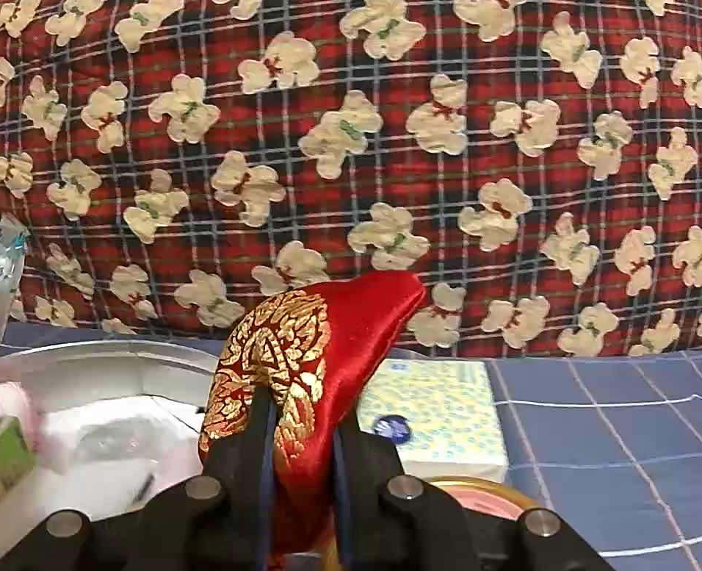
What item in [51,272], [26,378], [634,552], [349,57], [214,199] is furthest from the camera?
[51,272]

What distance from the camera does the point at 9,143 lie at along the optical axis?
16.40 inches

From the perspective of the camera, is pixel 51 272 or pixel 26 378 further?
pixel 51 272

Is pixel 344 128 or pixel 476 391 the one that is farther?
pixel 344 128

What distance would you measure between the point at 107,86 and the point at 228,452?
461mm

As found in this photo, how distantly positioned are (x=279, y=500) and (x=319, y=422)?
0.022 metres

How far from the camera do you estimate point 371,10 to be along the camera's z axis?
1.203ft

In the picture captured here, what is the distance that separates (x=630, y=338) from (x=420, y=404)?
0.354 m

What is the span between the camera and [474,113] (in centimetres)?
39.9

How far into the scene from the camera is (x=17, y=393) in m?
0.252

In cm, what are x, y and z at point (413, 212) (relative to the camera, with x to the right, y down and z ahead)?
(6.1, -7.0, 43.2)

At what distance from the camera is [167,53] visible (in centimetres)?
38.5

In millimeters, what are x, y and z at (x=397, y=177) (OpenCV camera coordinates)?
(46, -102, 421)

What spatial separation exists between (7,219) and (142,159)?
0.239 meters

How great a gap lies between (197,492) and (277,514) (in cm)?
3.2

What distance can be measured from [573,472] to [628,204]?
0.993ft

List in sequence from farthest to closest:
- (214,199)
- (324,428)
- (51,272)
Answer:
(51,272) → (214,199) → (324,428)

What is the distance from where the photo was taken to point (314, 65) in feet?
1.262

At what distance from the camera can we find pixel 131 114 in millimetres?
402

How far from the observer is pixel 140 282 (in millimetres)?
471

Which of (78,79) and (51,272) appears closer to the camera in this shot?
(78,79)

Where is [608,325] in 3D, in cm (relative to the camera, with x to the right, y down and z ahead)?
(30.5, 4.7, 46.9)

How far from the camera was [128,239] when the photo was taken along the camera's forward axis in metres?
0.446
